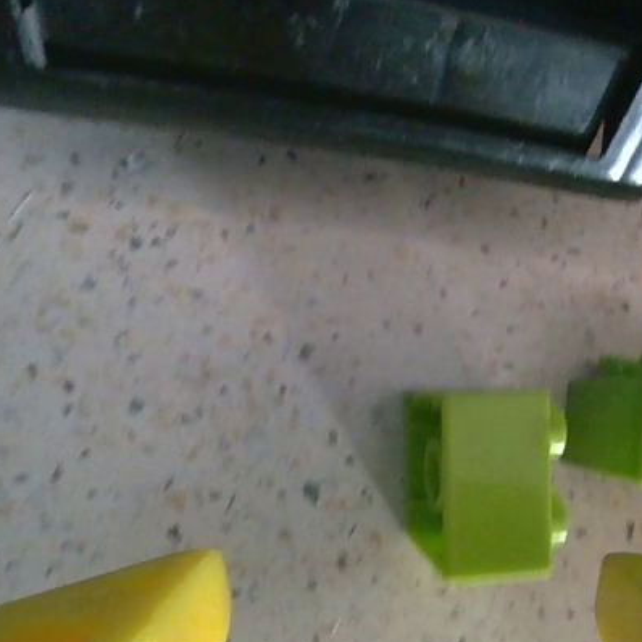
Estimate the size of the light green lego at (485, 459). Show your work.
True span ~ 3.1 cm
Edge pixels: (484, 393), (488, 581)
Apparent span = sqrt((488 - 484)**2 + (581 - 393)**2) = 188 px
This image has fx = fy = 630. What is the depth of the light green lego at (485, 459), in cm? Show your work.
Depth = focal length * true span / apparent span = 630 * 3.1 / 188 = 10.4 cm
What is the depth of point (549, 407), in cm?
10.7
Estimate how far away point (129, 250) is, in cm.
12.4
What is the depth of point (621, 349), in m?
0.145
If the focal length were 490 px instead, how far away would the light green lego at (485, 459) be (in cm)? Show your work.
Depth = focal length * true span / apparent span = 490 * 3.1 / 188 = 8.1 cm
